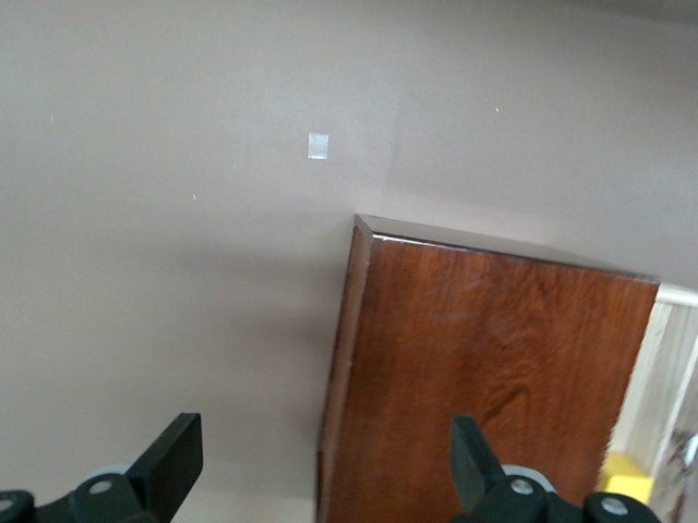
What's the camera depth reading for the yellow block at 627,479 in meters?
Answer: About 0.451 m from the camera.
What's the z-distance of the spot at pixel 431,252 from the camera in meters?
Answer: That's 0.343 m.
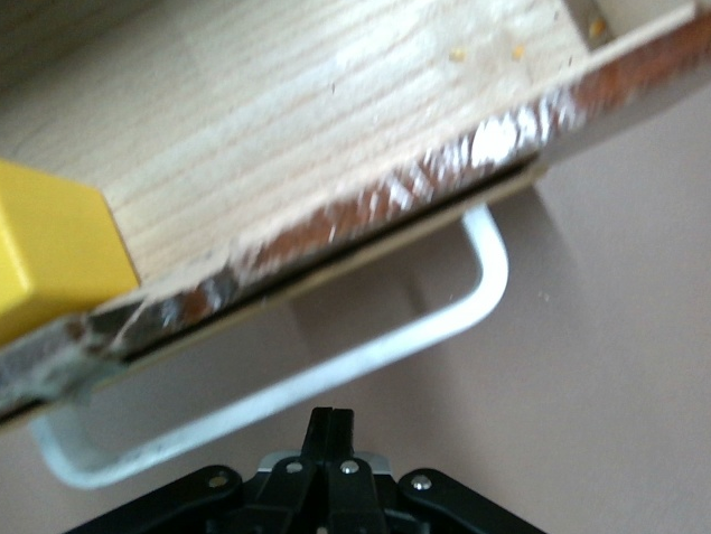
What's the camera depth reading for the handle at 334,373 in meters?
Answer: About 0.137 m from the camera.
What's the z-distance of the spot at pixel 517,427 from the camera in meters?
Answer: That's 0.260 m.
